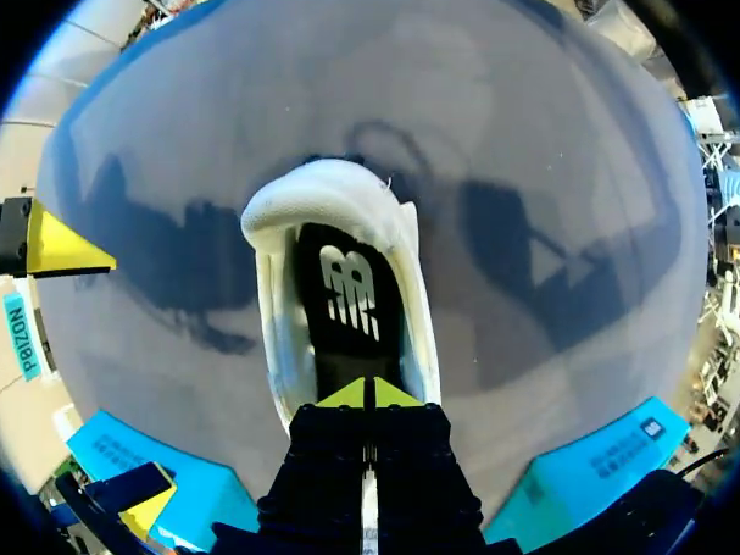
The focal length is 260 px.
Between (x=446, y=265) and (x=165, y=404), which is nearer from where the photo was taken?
(x=446, y=265)

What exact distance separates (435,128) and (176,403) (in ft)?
1.281

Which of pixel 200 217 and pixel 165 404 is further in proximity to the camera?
pixel 165 404

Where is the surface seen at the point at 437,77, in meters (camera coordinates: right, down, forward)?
(0.054, -0.163, 0.158)

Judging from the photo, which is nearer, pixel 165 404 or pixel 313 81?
pixel 313 81

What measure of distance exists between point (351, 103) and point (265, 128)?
70 millimetres

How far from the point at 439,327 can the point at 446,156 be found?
13.1 cm

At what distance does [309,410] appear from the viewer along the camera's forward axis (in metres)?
0.080

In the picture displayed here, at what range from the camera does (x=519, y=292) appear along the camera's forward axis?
189 millimetres

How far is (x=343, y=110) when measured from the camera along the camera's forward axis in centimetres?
16.5

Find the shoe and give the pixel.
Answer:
(330,206)

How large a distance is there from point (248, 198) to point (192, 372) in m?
0.186

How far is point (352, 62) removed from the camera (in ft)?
0.513

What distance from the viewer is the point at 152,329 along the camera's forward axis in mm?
200

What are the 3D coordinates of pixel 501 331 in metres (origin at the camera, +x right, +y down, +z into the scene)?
(0.111, 0.045, 0.195)

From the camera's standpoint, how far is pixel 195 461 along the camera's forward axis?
0.750ft

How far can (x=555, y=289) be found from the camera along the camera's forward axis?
18.8 cm

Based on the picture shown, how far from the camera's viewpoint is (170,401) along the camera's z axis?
0.219 meters
